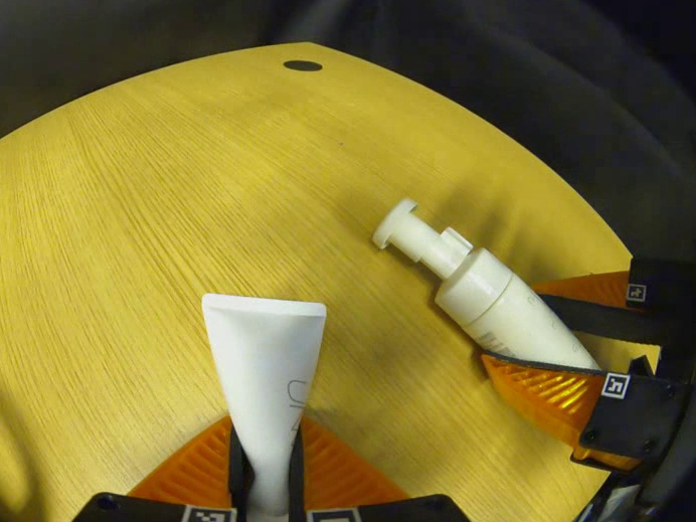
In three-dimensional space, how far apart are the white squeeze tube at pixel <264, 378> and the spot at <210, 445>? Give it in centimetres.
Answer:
The distance is about 3.9 cm.
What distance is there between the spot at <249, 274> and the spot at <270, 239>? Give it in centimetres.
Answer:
They're about 3.1 cm apart.
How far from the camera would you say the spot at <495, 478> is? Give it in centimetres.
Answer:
About 14.5 cm.
